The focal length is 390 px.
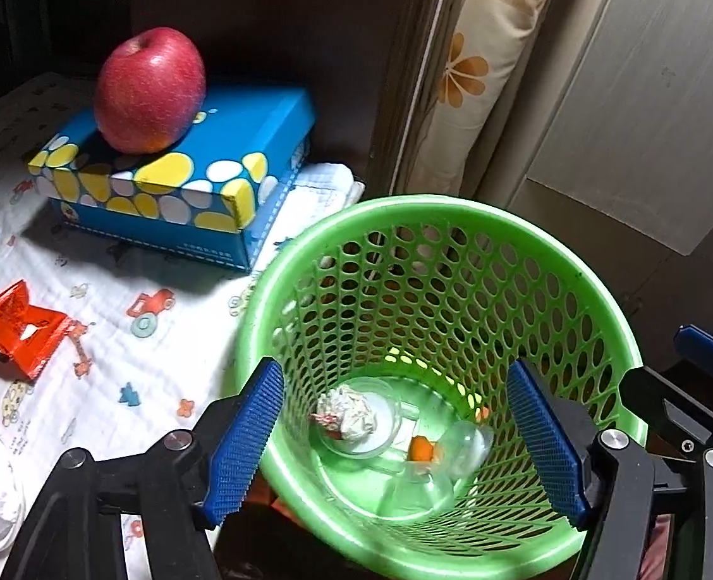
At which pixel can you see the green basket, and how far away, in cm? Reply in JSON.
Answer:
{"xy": [583, 313], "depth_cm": 27.2}

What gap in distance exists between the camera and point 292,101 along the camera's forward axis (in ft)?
0.94

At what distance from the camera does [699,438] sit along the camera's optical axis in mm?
83

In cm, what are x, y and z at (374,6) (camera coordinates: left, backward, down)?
(-0.9, -24.1, -21.7)

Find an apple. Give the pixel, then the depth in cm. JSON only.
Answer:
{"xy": [150, 88], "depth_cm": 19.7}

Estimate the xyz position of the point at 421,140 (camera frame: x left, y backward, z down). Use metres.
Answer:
(-0.120, -0.687, -0.280)

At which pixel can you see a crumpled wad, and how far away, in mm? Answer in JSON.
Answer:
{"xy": [345, 412], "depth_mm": 369}

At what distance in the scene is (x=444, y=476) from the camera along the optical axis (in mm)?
381

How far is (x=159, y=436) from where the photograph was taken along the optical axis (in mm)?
212

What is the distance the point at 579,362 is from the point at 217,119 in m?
0.35

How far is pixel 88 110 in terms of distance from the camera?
27.9cm

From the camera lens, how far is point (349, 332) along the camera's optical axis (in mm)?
367

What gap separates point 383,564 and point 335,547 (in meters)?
0.02

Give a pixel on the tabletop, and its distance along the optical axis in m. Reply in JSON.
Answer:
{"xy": [97, 339], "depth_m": 0.245}

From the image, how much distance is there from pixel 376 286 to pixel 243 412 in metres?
0.25

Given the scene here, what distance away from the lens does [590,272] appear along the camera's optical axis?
26.8 centimetres

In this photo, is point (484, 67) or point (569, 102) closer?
point (569, 102)

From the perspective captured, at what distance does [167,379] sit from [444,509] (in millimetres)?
303

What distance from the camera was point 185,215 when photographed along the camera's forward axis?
23.6cm

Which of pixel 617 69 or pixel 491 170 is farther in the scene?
pixel 491 170

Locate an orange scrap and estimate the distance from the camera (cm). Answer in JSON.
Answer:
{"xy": [423, 448], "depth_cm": 39.0}

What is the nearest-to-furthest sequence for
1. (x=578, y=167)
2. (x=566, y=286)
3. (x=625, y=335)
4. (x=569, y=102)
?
(x=625, y=335) → (x=566, y=286) → (x=569, y=102) → (x=578, y=167)
